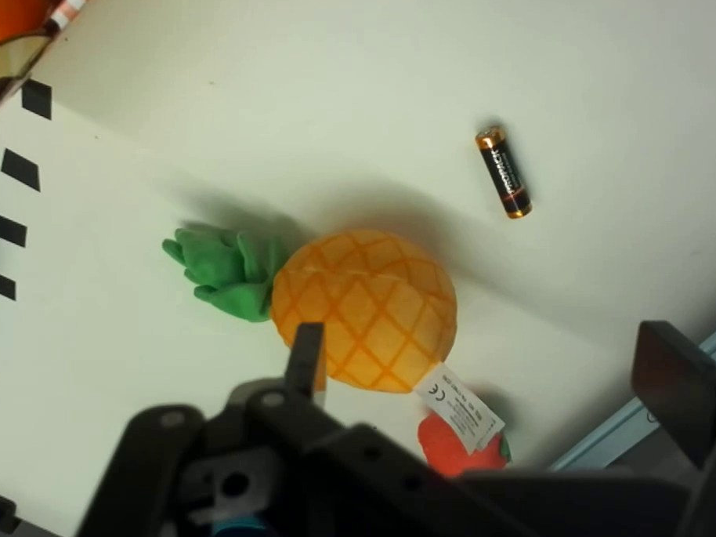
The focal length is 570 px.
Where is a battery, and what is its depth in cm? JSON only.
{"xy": [504, 171], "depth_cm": 29.3}
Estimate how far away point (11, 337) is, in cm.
43.4
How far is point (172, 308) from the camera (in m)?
0.393
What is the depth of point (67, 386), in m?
0.453
